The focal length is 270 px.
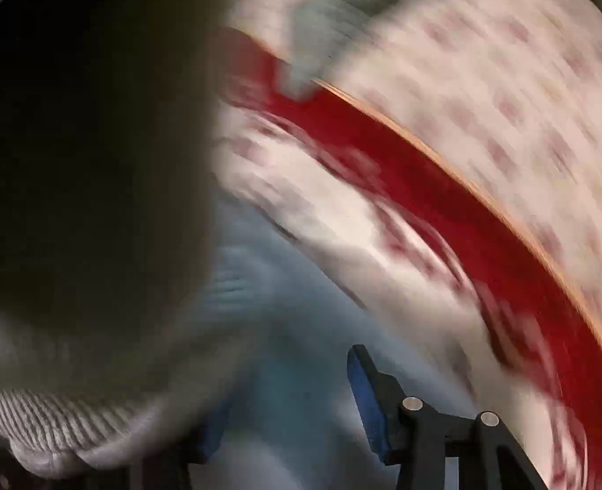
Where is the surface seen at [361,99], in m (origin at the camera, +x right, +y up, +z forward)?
(0.080, 0.196, 0.321)

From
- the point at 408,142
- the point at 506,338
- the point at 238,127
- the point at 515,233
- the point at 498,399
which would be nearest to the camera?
the point at 498,399

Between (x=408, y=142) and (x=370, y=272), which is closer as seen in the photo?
(x=370, y=272)

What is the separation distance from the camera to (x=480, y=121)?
0.705ft

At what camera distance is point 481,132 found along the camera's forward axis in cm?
21.8

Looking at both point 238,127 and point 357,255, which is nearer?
point 357,255

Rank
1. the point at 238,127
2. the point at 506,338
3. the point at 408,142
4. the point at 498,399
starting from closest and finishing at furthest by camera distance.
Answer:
the point at 498,399
the point at 506,338
the point at 408,142
the point at 238,127

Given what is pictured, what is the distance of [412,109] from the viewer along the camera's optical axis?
272 millimetres

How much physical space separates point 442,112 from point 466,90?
0.04 meters

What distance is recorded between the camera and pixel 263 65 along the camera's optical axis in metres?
0.42

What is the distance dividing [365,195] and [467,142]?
12.9 cm

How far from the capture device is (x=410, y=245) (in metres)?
0.23

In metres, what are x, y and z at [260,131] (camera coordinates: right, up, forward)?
(-0.056, 0.164, 0.364)

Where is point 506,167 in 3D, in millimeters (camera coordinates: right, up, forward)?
(202, 84, 205)

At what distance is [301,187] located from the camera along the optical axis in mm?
268

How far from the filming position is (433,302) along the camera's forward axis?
19.0 centimetres

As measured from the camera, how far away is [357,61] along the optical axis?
30.9 cm

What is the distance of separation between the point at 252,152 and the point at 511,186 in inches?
11.53

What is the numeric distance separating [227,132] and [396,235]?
0.938 feet

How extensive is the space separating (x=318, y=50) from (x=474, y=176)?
0.27 m

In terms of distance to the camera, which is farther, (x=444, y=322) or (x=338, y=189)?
(x=338, y=189)

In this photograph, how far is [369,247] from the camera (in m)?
0.22

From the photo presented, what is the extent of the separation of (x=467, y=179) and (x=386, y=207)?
0.318 feet
